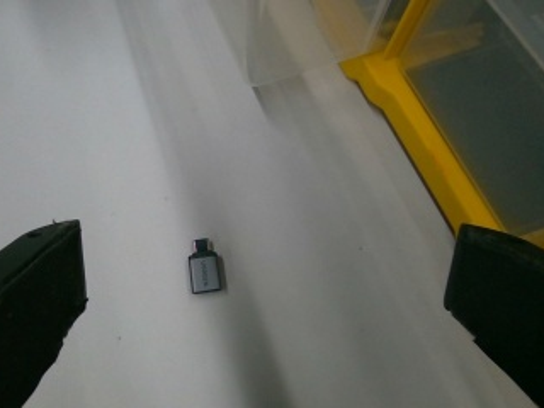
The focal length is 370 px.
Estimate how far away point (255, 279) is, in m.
0.184
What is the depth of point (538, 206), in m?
0.147
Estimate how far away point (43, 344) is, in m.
0.072
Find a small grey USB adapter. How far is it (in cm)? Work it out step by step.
Pixel: (204, 266)
Edges: (201, 240), (207, 291)
Apparent size = √((207 − 201)² + (291 − 240)²) = 51 px
True size ≈ 2.5 cm
Depth = focal length × true size ÷ apparent size = 370 × 2.5 ÷ 51 = 18.1 cm
